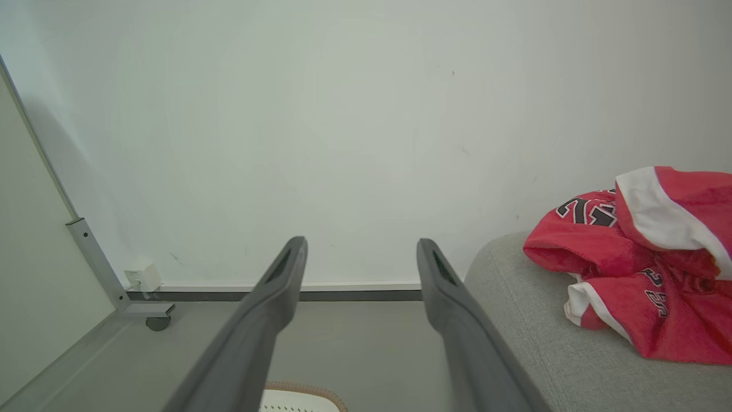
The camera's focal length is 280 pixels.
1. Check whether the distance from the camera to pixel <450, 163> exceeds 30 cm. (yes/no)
yes
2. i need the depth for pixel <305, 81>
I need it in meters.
about 0.614 m
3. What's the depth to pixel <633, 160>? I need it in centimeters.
about 57.5 cm
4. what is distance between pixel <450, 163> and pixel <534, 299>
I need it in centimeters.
about 39.6 cm
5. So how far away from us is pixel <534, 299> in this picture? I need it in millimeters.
about 323 mm
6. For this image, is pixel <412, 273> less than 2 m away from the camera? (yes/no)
yes
